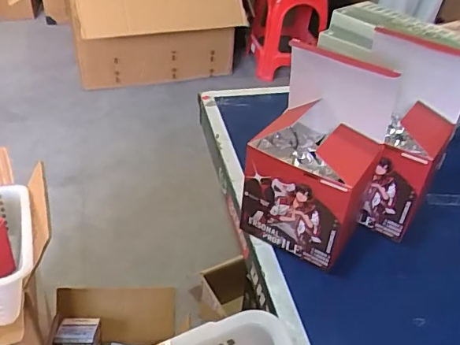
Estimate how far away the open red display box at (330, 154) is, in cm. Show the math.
Endpoints: (347, 56), (277, 246)
Real size ≈ 19.5 cm
Size in pixels = sqrt((347 - 277)^2 + (246 - 56)^2) = 202 px
Focal length ≈ 460 px
Depth = focal length * real size / size in pixels = 460 * 19.5 / 202 = 44.4 cm
